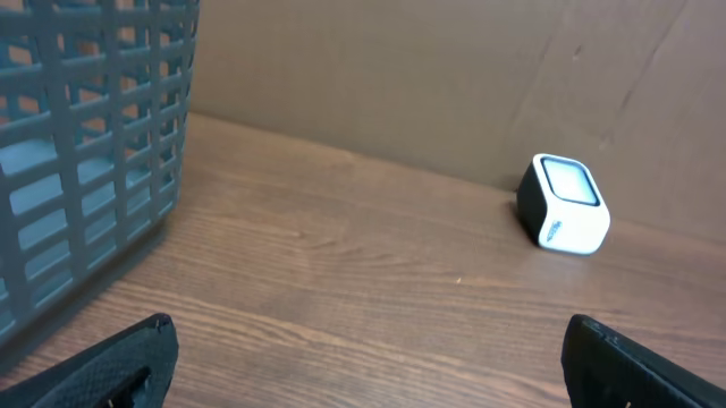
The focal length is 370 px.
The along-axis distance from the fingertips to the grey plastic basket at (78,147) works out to 12 cm.
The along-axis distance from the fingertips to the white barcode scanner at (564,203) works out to 35 cm.
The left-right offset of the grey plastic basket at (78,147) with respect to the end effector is 15 cm left.
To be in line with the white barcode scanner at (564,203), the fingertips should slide 25 cm right.
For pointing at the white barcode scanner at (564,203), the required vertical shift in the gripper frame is down.
